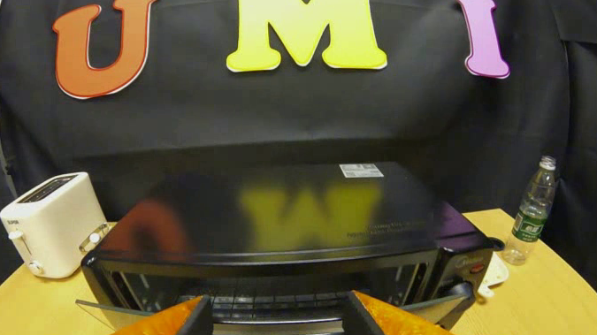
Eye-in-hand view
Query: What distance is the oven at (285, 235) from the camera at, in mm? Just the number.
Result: 187
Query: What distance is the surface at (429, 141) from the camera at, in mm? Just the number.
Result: 590
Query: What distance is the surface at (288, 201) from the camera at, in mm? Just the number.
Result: 244
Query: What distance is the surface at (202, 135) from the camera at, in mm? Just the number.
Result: 539
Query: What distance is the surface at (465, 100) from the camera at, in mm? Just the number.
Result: 570
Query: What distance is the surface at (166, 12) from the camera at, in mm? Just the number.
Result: 465
